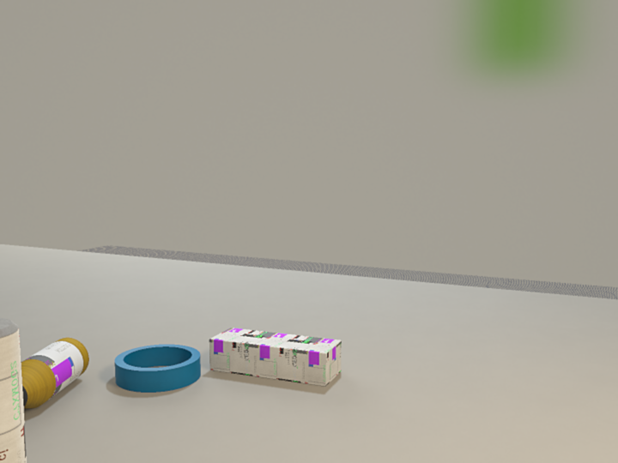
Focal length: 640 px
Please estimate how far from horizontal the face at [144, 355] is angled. approx. 90 deg
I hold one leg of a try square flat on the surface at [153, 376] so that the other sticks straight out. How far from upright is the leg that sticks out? approx. 90 deg
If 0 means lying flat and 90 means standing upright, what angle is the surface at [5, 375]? approx. 90 deg
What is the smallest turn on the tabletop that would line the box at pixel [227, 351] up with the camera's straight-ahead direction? approx. 68 deg
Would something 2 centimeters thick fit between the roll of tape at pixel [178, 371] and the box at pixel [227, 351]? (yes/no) no
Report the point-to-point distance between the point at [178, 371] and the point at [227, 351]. approx. 7 centimeters
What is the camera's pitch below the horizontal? approx. 7 deg
